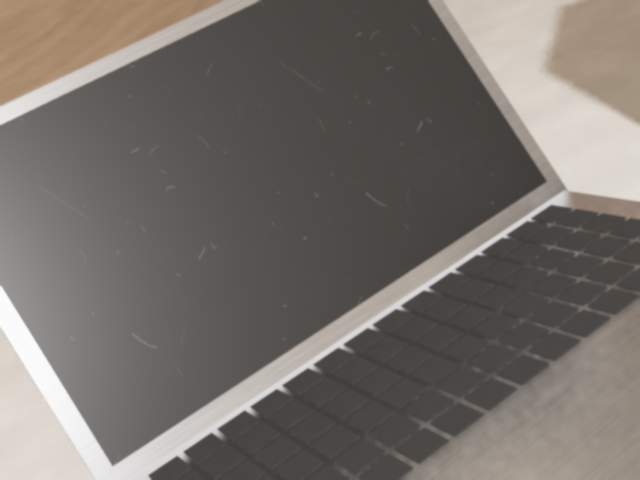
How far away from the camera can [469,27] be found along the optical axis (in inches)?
41.27

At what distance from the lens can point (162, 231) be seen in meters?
0.489

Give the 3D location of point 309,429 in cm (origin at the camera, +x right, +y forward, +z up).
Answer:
(-0.5, 43.8, -8.3)

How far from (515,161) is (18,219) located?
0.271m

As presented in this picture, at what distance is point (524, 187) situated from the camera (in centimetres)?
55.9

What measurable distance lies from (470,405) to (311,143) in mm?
178

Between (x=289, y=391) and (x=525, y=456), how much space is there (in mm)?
140

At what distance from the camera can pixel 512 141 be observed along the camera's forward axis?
56.5 cm

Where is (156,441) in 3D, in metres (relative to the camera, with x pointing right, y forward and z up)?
(-0.076, 0.464, -0.094)

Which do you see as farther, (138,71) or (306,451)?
(138,71)

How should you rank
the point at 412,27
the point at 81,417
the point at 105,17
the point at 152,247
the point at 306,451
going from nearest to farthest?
the point at 306,451 < the point at 81,417 < the point at 152,247 < the point at 412,27 < the point at 105,17

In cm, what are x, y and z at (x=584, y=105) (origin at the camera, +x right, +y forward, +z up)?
(18.9, 71.5, 9.6)

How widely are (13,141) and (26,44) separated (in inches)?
17.27

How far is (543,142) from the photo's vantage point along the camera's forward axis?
679 mm

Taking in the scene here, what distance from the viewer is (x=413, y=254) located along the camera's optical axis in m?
0.528

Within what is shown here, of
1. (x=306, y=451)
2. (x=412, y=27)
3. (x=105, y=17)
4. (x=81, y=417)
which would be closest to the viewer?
(x=306, y=451)

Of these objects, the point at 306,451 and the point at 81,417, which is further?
the point at 81,417

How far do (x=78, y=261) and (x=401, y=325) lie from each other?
0.523ft

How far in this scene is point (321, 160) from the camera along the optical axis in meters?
0.525

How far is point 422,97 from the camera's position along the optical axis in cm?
55.4

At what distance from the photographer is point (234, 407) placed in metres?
0.479

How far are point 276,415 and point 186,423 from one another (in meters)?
0.045
